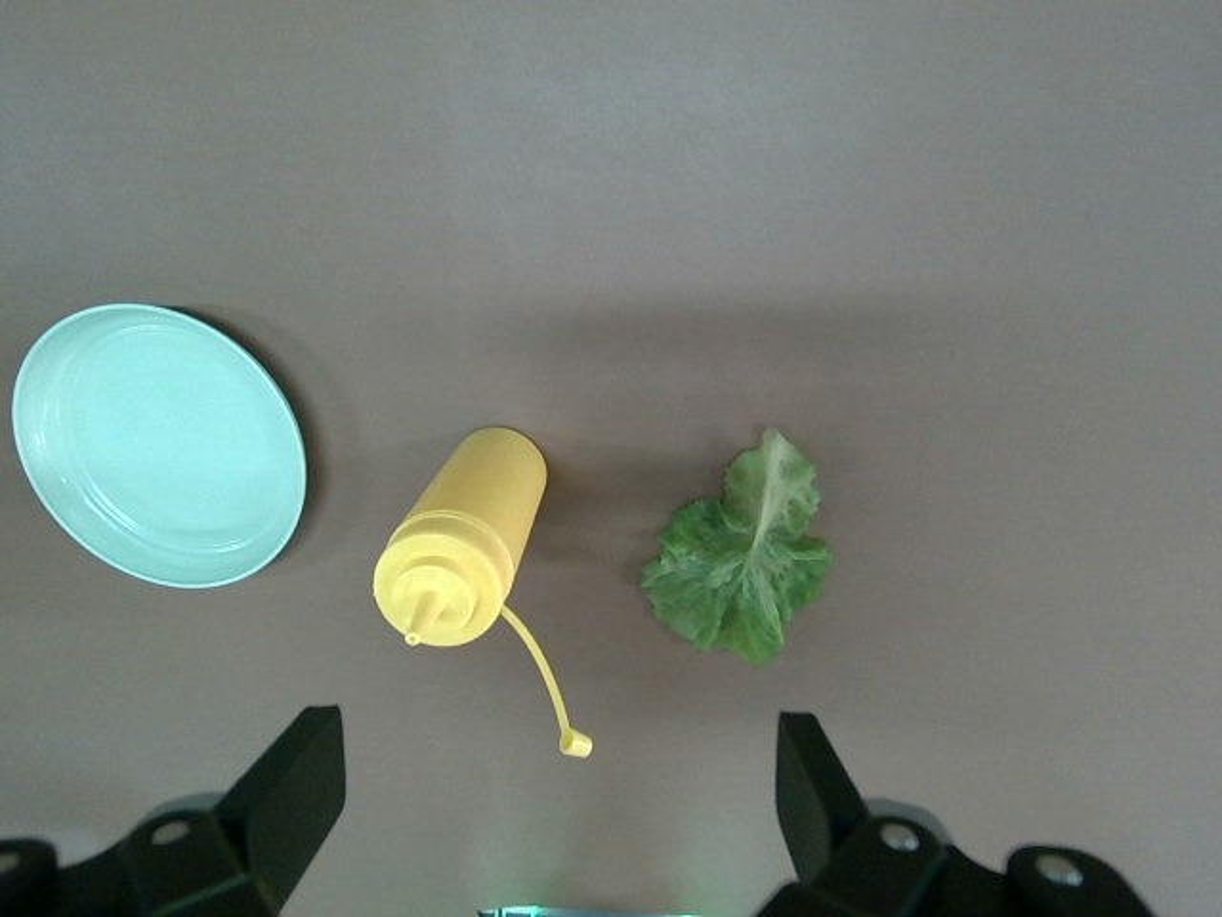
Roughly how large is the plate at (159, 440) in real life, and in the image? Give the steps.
Physical span ≈ 19.7 cm
Edges: (48, 332), (272, 557)
Apparent span = √((272 - 48)² + (557 - 332)²) = 317 px
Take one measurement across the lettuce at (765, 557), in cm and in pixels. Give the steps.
Physical span ≈ 11.2 cm
Edges: (685, 505), (816, 591)
Apparent span = √((816 - 685)² + (591 - 505)²) = 157 px
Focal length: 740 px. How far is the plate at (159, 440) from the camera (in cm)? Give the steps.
Distance from the camera = focal length · physical span / apparent span = 740 · 19.7 / 317 = 46.0 cm
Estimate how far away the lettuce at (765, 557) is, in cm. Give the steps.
Distance from the camera = focal length · physical span / apparent span = 740 · 11.2 / 157 = 52.8 cm
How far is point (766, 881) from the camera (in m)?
0.612
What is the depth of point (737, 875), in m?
0.613
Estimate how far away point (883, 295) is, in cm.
44.6
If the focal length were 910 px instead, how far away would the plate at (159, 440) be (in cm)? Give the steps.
Distance from the camera = focal length · physical span / apparent span = 910 · 19.7 / 317 = 56.6 cm
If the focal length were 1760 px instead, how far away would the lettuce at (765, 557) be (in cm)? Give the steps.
Distance from the camera = focal length · physical span / apparent span = 1760 · 11.2 / 157 = 125.6 cm
